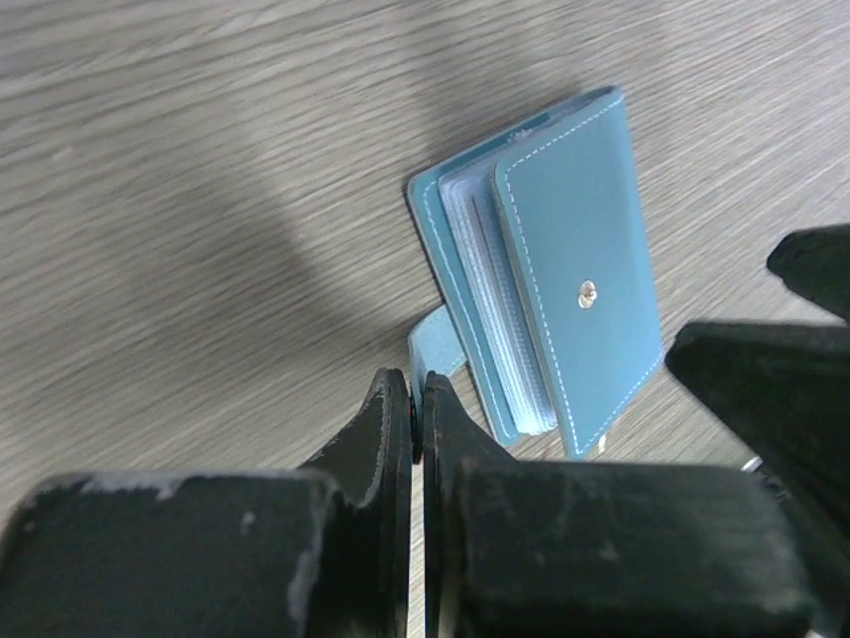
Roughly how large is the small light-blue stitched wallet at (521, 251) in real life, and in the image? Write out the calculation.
True span: about 9.8 cm
Edge pixels: (503, 132), (549, 428)
Span in the image = sqrt((549 - 503)^2 + (428 - 132)^2) = 300 px
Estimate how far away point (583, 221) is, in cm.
15.8
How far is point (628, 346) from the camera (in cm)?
18.1
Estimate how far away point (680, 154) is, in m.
0.211
